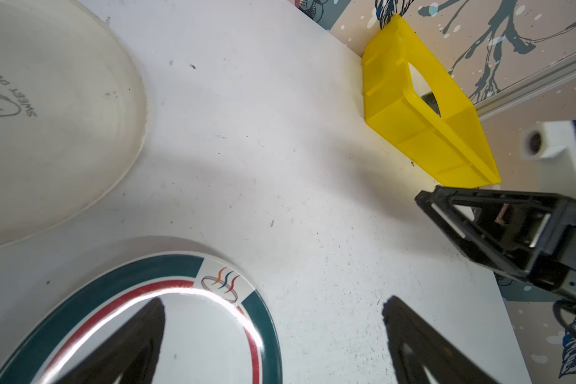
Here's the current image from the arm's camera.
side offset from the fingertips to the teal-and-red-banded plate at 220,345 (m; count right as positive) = -0.043
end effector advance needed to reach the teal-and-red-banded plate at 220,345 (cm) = 4.7
